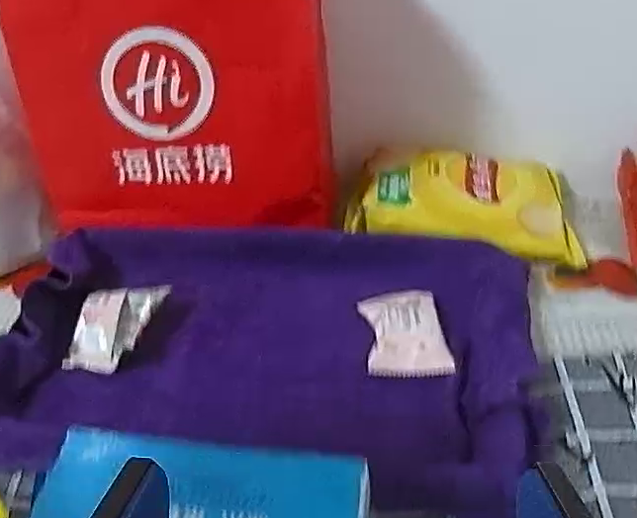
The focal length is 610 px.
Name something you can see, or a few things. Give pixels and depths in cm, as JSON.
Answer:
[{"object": "yellow chips bag", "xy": [459, 197], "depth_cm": 47.2}]

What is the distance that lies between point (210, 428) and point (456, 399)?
0.482 feet

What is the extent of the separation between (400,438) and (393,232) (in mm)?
170

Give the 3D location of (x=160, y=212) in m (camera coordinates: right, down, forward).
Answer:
(-0.124, -0.038, 0.468)

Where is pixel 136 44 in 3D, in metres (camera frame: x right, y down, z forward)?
(-0.124, -0.148, 0.387)

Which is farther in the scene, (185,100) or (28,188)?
(28,188)

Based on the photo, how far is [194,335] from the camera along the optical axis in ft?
1.36

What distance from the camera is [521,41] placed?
0.47m

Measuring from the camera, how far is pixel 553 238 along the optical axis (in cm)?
45.3

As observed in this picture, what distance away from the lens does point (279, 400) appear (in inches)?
14.27

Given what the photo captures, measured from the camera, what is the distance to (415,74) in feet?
1.64

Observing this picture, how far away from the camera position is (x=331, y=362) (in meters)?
0.39

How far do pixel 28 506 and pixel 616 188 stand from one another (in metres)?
0.56

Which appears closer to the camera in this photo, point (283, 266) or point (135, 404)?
point (135, 404)

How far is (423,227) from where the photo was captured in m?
0.46

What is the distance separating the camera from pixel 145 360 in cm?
39.7

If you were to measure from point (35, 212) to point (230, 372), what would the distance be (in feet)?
0.81

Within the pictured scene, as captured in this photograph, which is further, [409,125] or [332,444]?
[409,125]
